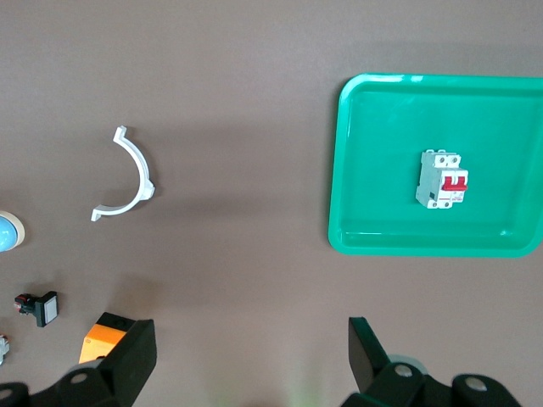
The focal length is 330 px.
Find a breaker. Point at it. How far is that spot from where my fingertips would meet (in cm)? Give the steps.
Where the fingertips would meet: pixel (251, 324), depth: about 16.4 cm
Breaker: pixel (442, 186), depth: about 43.2 cm
Forward = object depth - fingertip depth = 43.2 - 16.4 = 26.8 cm
Right of the fingertips: about 23.4 cm
Down from the fingertips: about -8.3 cm
Straight-line distance = sqrt(forward^2 + right^2 + down^2) = sqrt(26.8^2 + 23.4^2 + (-8.3)^2) = 36.5 cm
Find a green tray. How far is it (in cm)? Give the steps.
Position in the image: (485, 119)
Opposite edges: (435, 255), (439, 75)
Size in the image = sqrt((439 - 435)^2 + (255 - 75)^2) = 180 px
Actual size: about 26.4 cm
Depth = focal length * actual size / size in the image = 330 * 26.4 / 180 = 48.4 cm
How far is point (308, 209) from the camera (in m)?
0.513
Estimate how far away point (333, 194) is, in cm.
48.1
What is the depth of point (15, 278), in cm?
54.9
